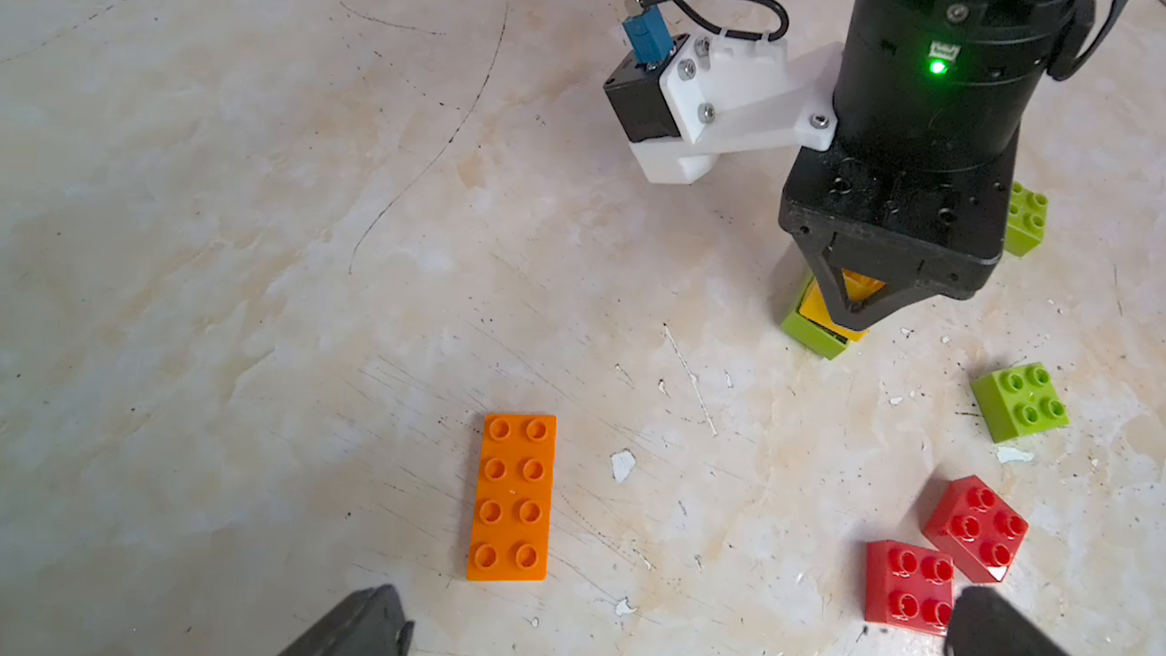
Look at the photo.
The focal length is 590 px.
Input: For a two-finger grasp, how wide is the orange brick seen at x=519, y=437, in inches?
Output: I'd put it at 1.2 in.
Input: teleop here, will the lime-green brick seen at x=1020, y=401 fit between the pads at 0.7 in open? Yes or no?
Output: no
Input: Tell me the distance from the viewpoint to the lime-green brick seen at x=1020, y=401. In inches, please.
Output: About 11.8 in from the camera.
